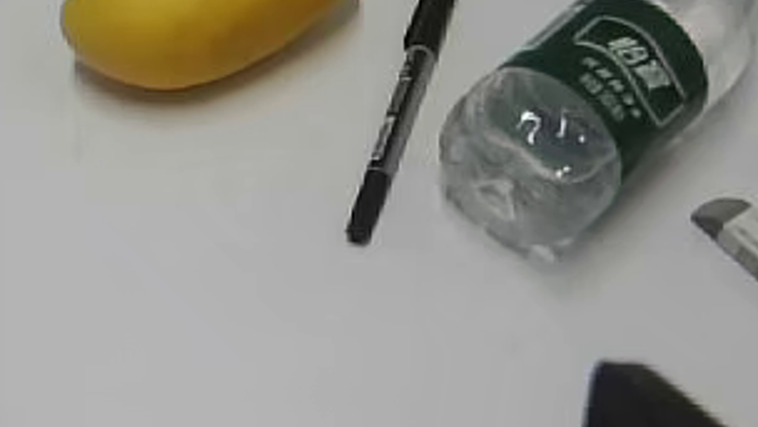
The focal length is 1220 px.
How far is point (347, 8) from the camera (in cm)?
49.9
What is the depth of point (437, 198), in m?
0.44
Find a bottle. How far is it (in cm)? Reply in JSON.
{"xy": [539, 146], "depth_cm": 39.4}
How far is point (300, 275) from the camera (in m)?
0.41
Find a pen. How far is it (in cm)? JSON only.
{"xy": [425, 38], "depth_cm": 47.7}
